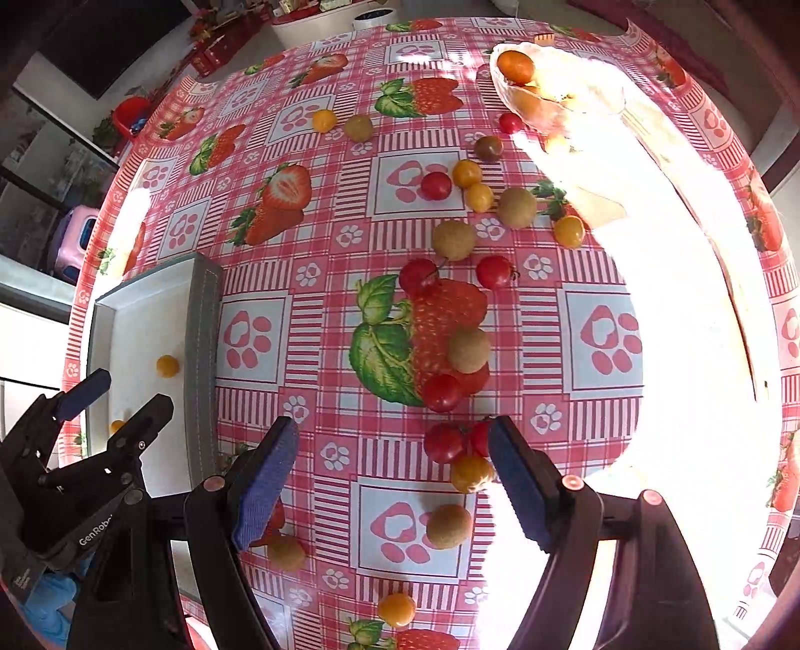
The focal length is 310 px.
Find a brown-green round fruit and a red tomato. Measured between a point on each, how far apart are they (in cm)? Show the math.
Brown-green round fruit: at (518, 204), depth ≈ 16.6 cm
Red tomato: at (443, 443), depth ≈ 15.3 cm
Gap across the image ≈ 14.8 cm
Depth gap = 16.6 − 15.3 = 1.3 cm
Distance = √(gap across the image² + depth gap²) = √(14.8² + 1.3²) = 14.9 cm
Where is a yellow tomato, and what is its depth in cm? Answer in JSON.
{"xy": [479, 197], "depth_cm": 18.0}
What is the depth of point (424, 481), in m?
0.168
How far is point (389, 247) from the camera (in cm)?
20.1
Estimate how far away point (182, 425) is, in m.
0.207
